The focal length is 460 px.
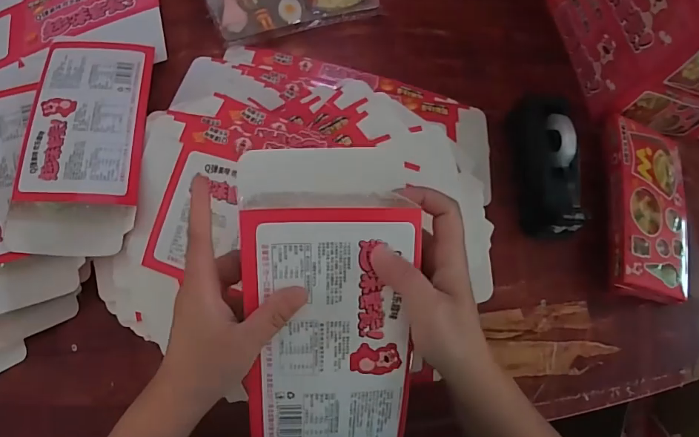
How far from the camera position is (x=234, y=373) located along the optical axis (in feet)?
0.937

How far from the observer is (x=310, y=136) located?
0.408 metres

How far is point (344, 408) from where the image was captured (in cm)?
31.8

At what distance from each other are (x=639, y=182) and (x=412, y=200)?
1.138ft

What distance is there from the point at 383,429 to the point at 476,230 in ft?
0.653

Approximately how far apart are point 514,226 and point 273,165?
0.294 m

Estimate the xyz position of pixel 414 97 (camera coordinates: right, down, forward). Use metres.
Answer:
(0.079, -0.141, 0.515)

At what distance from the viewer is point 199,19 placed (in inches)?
20.25

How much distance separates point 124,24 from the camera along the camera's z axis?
1.602ft

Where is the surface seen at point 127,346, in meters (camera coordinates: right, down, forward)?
(-0.228, 0.129, 0.416)

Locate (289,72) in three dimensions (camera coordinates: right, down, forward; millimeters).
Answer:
(-63, -170, 506)

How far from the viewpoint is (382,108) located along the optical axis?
420 millimetres

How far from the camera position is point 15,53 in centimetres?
47.7

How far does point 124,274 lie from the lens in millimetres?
390

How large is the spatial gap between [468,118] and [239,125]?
0.259 metres

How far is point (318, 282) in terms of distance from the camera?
30.8cm

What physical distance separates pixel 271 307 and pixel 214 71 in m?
0.326
